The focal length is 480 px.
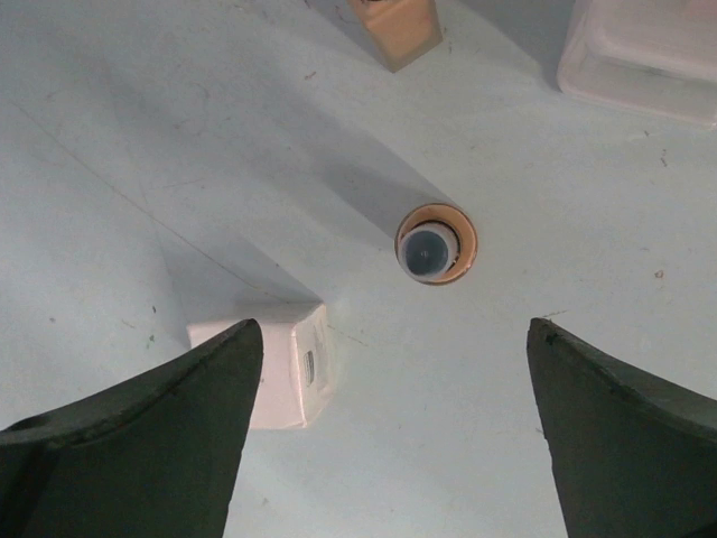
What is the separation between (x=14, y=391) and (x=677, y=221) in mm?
421

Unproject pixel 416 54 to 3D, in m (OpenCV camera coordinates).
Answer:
(0.030, -0.110, 0.245)

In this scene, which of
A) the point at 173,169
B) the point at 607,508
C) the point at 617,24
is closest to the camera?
the point at 607,508

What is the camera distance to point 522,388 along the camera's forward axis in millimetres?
258

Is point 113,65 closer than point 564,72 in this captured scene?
No

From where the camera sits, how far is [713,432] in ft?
0.197

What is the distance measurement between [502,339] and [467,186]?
85 mm

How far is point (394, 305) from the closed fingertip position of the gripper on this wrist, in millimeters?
121

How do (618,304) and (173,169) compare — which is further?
(173,169)

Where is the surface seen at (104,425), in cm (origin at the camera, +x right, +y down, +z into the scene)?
(-3.8, 2.4, 7.6)

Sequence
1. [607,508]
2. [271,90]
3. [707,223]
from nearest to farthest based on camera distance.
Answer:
[607,508] < [707,223] < [271,90]

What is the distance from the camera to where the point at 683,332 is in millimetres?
235

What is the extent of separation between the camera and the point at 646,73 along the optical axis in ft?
0.732

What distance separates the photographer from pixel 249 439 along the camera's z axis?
303 millimetres

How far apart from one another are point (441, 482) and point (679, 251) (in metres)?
0.182

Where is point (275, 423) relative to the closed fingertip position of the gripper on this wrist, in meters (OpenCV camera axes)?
(-0.052, 0.058, 0.094)

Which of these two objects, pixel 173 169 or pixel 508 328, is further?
pixel 173 169

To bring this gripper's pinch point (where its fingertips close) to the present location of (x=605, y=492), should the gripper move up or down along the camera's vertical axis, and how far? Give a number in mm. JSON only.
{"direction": "down", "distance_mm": 25}

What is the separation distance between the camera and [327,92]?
26.5 cm

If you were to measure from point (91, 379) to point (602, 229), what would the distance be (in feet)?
1.062

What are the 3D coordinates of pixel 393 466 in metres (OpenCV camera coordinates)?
(0.021, 0.117, 0.282)

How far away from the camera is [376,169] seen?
0.863 ft

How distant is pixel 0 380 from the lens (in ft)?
1.122

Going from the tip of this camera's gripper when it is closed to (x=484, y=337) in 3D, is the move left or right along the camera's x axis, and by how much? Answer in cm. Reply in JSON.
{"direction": "right", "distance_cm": 5.8}

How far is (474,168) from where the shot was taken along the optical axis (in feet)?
0.822

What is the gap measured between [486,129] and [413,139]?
0.127 feet

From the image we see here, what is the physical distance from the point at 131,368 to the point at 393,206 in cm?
19.7
